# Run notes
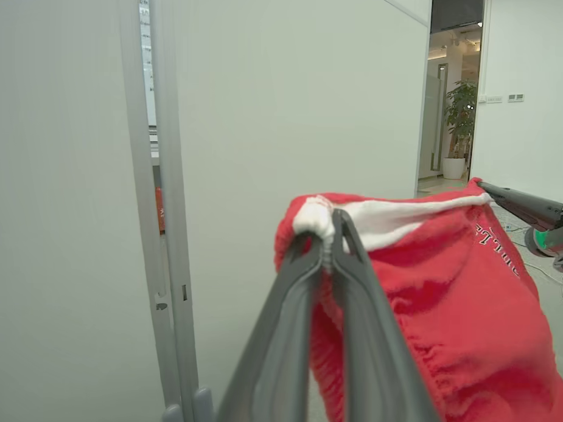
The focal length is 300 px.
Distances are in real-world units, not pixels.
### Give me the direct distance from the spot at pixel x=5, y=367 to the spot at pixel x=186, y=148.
44.3 cm

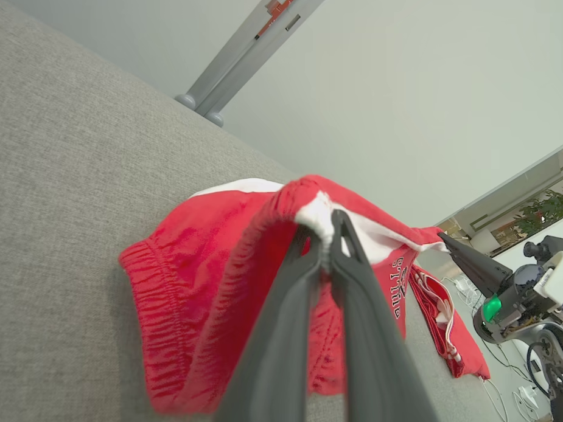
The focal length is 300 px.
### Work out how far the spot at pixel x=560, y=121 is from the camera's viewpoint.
82.6 cm

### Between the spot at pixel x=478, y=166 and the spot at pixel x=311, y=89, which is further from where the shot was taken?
the spot at pixel x=478, y=166

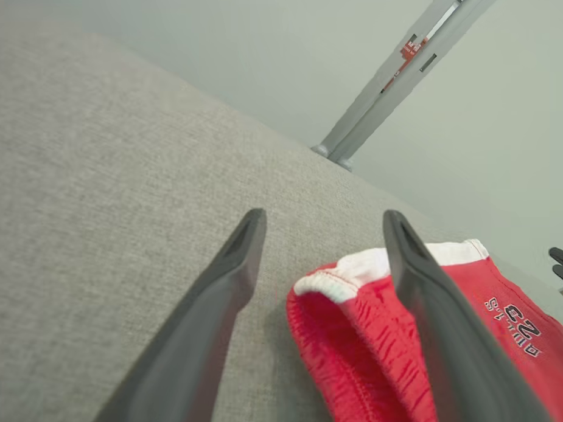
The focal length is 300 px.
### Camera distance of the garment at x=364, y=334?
11.4 cm

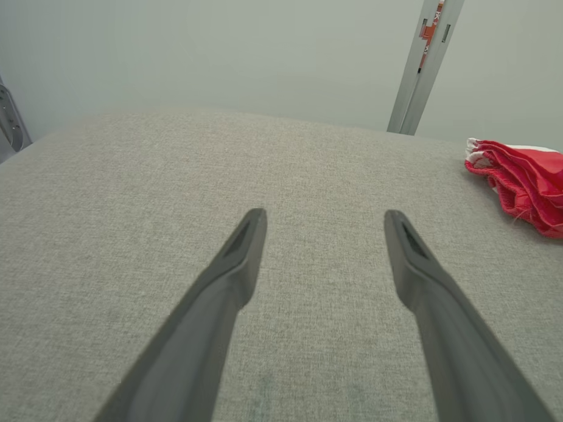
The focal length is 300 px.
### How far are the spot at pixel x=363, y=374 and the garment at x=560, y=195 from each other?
21.7 cm

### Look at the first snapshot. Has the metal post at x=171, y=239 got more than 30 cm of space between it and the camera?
yes

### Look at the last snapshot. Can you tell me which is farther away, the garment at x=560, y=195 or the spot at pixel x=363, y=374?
the garment at x=560, y=195

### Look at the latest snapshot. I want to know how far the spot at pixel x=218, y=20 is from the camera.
62.7 cm

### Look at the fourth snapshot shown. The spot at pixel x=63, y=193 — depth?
27.1 cm

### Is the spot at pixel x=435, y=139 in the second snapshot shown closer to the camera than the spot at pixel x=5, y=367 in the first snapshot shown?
no

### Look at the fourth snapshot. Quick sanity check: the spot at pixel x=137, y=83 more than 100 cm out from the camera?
no

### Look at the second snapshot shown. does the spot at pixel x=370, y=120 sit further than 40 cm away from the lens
yes

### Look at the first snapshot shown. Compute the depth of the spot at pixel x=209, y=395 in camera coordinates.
70.9 cm

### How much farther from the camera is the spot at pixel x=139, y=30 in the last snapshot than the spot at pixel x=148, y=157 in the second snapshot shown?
42.7 cm

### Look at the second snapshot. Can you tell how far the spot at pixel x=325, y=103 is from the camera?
67.6 cm

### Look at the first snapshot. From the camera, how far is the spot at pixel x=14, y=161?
44.2 cm

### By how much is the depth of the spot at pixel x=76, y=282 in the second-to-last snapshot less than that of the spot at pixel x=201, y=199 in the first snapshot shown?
50.7 cm

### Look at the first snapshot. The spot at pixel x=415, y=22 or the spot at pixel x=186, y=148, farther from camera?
the spot at pixel x=415, y=22

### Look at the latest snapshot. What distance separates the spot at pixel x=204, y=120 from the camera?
40.5 cm

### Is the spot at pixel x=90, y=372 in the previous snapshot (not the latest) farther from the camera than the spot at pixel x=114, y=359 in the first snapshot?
no

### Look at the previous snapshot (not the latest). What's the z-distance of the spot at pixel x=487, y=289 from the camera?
27.1 cm

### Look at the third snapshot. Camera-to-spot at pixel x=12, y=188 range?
12.9 cm

